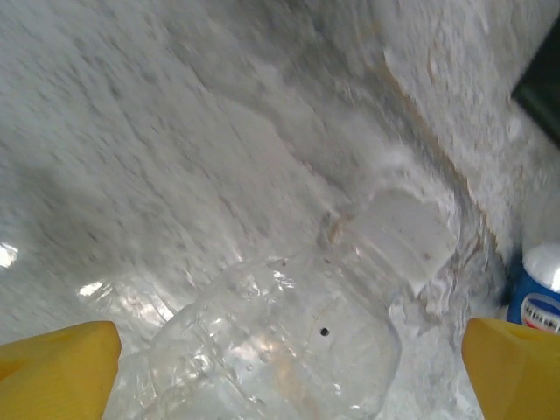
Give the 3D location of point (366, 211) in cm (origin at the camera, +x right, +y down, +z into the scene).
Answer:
(3.5, 0.0, 14.5)

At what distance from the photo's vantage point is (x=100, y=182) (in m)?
0.10

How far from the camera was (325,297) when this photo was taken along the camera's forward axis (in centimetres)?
15.2

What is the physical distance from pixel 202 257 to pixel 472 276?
0.491 ft

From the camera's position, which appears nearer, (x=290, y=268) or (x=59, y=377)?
(x=59, y=377)

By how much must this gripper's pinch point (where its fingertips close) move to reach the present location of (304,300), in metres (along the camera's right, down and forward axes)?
(0.007, 0.004, 0.055)

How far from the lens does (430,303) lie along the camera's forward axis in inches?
7.15

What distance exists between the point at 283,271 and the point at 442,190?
8.4cm

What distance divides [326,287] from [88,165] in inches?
4.03

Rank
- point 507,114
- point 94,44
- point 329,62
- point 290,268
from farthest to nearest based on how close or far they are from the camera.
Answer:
point 507,114, point 290,268, point 329,62, point 94,44

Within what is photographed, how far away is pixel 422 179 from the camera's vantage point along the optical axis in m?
0.15

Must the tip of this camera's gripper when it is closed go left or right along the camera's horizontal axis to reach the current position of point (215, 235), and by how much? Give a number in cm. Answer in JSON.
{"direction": "left", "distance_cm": 2.6}

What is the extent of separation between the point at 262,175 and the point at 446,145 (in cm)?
8.7

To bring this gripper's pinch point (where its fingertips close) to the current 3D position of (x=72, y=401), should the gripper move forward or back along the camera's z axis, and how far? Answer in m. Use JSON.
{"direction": "back", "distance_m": 0.018}

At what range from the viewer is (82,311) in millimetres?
113

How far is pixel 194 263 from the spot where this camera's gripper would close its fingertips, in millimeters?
48

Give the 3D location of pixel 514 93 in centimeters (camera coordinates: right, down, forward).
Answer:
(10.5, -5.4, 15.6)

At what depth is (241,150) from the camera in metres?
0.12

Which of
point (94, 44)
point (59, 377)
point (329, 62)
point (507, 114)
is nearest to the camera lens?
point (59, 377)

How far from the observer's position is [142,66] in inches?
3.85

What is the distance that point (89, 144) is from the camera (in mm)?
99

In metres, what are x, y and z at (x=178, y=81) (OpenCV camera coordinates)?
(-0.032, -0.039, 0.103)

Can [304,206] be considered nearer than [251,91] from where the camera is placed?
No

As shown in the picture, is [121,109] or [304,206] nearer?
[121,109]

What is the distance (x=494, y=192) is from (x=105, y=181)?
6.94 inches

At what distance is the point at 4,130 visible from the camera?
9.1cm
